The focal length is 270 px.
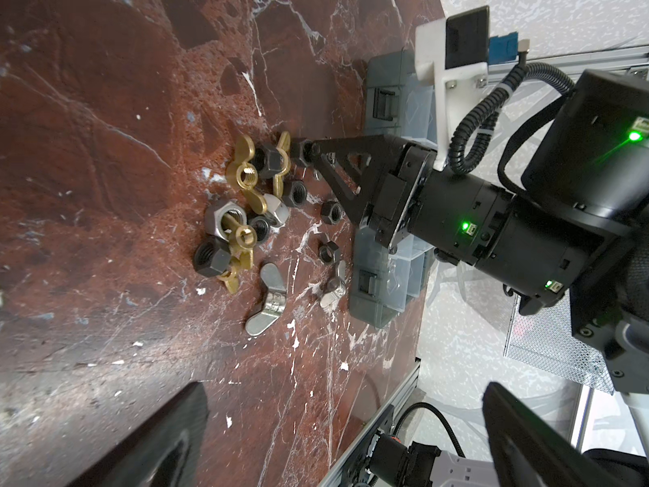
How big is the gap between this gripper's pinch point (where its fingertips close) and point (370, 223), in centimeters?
12.3

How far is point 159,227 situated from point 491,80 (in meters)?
0.23

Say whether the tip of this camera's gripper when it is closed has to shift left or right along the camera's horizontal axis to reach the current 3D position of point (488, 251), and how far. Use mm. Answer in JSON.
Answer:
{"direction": "right", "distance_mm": 101}

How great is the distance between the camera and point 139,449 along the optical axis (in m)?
0.07

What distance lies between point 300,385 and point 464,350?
22.72 inches

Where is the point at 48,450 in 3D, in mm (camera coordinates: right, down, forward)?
(-131, 93, 142)

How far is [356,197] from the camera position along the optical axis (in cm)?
20.3

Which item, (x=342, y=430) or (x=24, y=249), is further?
(x=342, y=430)

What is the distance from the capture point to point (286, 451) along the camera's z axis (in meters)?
0.30

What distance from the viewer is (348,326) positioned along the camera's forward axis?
0.38m

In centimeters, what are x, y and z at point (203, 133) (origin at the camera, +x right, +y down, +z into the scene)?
(-7.3, -6.3, 17.3)

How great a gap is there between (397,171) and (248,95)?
0.11 meters

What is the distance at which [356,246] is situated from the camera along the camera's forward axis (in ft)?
1.11

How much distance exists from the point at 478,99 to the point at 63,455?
11.92 inches

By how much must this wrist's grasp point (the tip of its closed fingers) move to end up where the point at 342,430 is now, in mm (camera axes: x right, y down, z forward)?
(20, 216, 318)

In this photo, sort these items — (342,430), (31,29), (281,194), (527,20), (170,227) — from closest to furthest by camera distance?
(31,29)
(170,227)
(281,194)
(342,430)
(527,20)

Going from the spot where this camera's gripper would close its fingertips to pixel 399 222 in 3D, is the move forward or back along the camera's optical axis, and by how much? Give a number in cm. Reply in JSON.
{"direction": "forward", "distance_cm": 8.6}

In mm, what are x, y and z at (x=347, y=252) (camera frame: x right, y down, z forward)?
(30, 11, 339)

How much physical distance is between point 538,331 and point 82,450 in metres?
0.73

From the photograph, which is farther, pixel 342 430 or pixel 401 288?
pixel 342 430

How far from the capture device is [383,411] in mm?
561

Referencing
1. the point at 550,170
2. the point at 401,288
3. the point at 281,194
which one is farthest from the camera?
the point at 401,288

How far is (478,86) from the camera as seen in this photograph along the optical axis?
0.566 feet

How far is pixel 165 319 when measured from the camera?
0.17 meters

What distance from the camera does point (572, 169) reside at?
5.08 inches

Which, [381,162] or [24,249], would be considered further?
[381,162]

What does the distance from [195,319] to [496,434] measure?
0.18 metres
